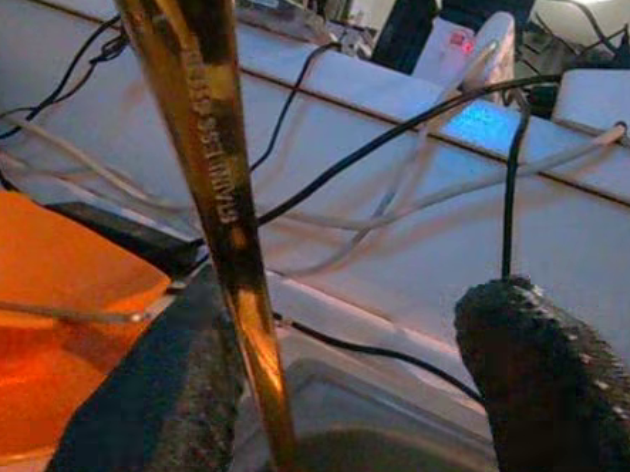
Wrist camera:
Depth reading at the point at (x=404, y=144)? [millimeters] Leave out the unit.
469
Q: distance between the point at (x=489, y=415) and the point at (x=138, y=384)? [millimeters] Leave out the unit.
55
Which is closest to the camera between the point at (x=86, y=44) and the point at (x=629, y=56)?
point at (x=629, y=56)
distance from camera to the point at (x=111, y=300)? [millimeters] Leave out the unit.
324
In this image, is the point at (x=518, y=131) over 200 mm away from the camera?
yes
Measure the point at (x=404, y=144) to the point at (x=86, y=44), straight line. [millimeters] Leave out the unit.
329
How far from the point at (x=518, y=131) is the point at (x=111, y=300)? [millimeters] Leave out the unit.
291
